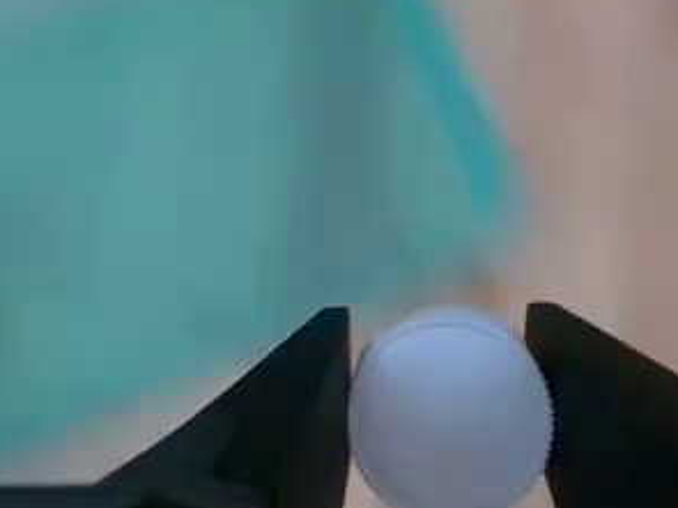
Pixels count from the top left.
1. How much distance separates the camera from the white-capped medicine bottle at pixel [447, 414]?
0.093 m
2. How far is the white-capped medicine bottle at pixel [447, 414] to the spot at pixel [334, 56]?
0.219 m
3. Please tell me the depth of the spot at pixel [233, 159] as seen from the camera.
0.287 m
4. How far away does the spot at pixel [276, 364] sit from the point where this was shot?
0.086 m
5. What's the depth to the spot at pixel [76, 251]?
0.291 m
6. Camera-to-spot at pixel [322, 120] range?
0.284 m
